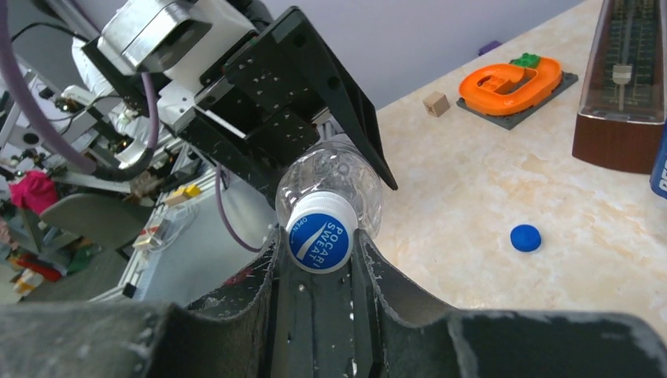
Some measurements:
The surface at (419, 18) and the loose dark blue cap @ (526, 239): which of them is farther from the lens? surface at (419, 18)
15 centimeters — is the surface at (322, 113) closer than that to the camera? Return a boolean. false
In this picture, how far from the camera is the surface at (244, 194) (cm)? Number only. 79.1
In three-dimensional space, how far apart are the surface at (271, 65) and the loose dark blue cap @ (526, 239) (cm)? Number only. 32.6
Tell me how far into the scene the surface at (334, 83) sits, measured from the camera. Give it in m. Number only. 0.214
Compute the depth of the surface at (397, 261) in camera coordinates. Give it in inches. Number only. 18.0
